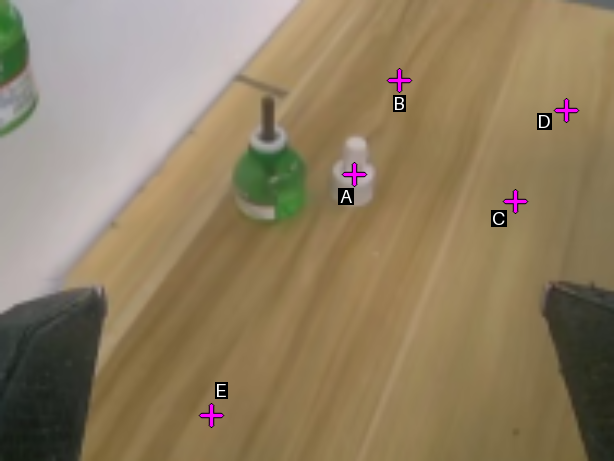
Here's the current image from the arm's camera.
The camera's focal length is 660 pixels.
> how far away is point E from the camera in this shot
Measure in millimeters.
316 millimeters.
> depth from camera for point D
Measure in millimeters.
484 millimeters.
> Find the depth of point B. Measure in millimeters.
506 millimeters.
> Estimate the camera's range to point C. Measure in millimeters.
419 millimeters.
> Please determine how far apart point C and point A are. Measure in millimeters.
106 millimeters.
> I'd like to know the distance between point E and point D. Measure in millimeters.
337 millimeters.
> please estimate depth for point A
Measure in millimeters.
395 millimeters.
